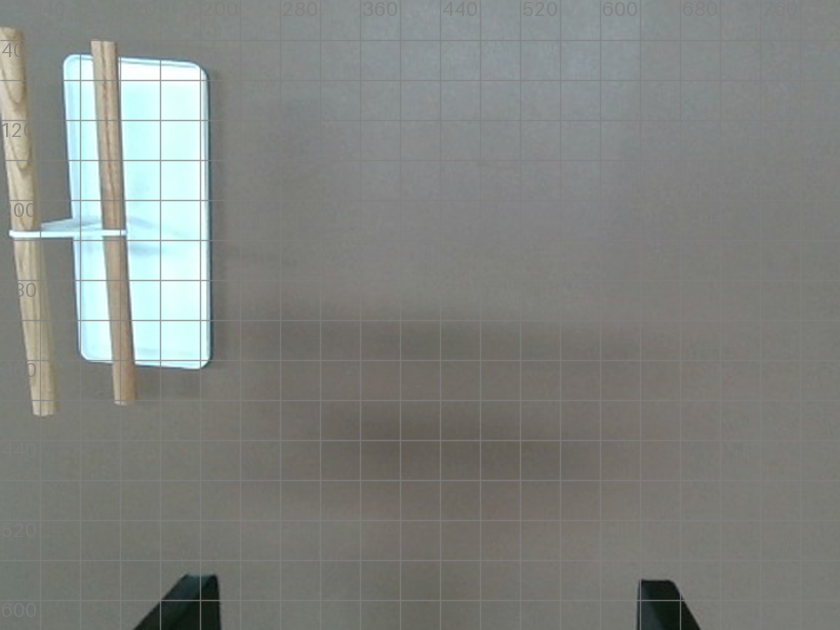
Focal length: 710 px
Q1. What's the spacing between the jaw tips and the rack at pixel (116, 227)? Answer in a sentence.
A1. Measured at the fingertips, my distance to the rack at pixel (116, 227) is 397 mm.

